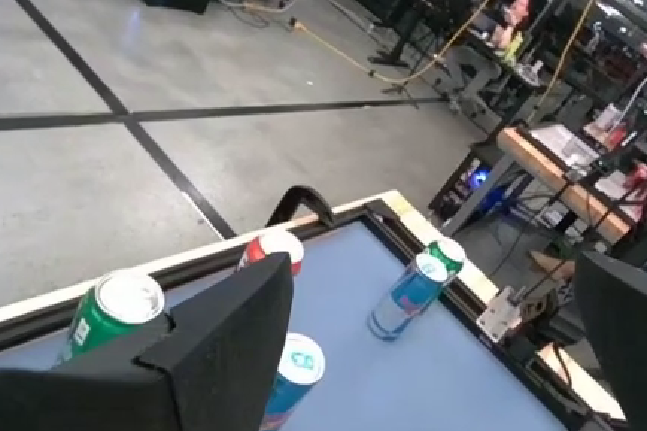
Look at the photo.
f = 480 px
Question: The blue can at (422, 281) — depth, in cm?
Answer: 65.8 centimetres

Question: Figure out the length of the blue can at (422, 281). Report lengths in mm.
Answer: 145 millimetres

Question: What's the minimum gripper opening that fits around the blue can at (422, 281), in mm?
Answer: 52 millimetres

